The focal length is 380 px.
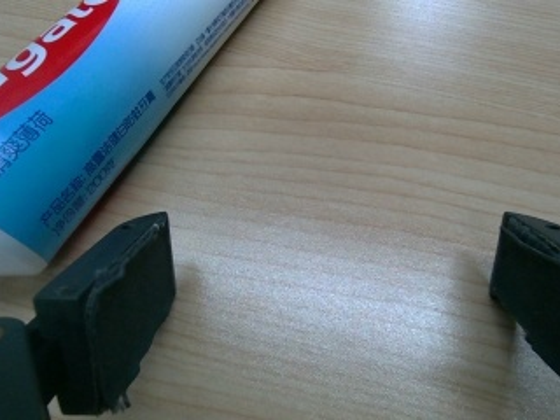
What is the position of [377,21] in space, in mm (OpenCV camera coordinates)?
(40, -77, 153)

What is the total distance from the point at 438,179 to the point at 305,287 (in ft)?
0.18

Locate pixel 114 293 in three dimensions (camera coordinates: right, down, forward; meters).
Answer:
(-0.027, 0.014, 0.064)

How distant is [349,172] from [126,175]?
72 mm

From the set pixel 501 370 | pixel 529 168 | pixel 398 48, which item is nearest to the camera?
pixel 501 370

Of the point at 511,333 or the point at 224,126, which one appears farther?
the point at 224,126

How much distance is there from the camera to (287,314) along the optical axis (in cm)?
10.3

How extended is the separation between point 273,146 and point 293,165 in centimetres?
1.0

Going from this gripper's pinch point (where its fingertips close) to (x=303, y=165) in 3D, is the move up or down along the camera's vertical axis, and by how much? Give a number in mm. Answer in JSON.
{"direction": "up", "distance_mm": 21}

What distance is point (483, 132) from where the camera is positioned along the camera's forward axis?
0.13 meters

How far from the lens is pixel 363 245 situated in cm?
11.0

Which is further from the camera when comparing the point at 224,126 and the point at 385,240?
the point at 224,126

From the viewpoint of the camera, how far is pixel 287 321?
10.2 cm

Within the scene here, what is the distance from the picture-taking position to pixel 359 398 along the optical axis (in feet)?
0.30

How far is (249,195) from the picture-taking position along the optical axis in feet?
0.39

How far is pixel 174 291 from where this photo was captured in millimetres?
102

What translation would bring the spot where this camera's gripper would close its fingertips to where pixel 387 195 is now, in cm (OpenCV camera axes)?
(1.9, -1.1, 0.5)

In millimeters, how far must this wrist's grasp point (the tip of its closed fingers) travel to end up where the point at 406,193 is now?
28

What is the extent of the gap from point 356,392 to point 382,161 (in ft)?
0.23

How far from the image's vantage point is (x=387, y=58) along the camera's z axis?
14.3 centimetres

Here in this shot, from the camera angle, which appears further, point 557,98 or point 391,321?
point 557,98

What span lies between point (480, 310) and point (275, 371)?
0.06 m

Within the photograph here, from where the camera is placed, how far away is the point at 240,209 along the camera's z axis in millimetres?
118

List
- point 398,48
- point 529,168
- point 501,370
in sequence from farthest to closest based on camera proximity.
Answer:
point 398,48, point 529,168, point 501,370

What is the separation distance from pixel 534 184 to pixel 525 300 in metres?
0.06

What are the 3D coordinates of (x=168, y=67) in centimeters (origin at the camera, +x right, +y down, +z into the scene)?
(-3.4, -4.4, 11.8)

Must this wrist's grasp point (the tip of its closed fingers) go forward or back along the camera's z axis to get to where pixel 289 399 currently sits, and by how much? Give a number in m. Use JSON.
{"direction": "back", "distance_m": 0.018}
